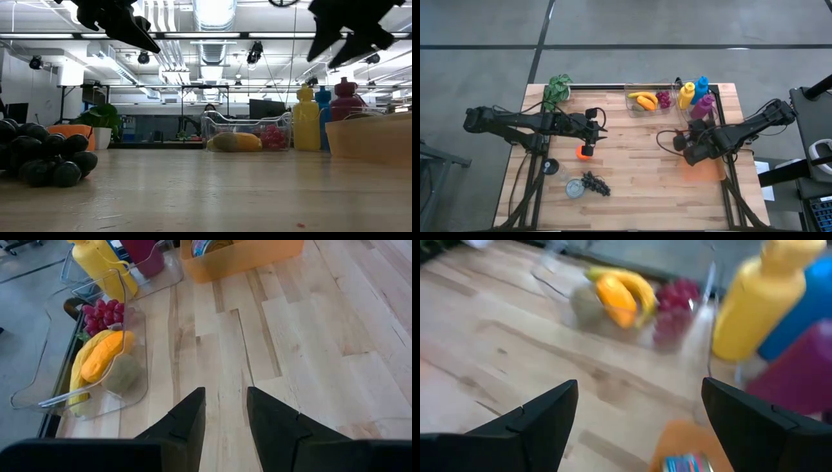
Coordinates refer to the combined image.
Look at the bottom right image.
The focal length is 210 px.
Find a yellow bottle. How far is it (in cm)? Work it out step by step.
Pixel: (748, 301)
Opposite edges: (733, 279), (791, 309)
Size in pixels = √((791 − 733)² + (309 − 279)²) = 65 px
Real size ≈ 7.1 cm
Depth = focal length × real size ÷ size in pixels = 210 × 7.1 ÷ 65 = 22.9 cm
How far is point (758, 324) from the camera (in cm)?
24.8
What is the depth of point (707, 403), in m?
0.101
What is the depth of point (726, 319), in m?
0.254
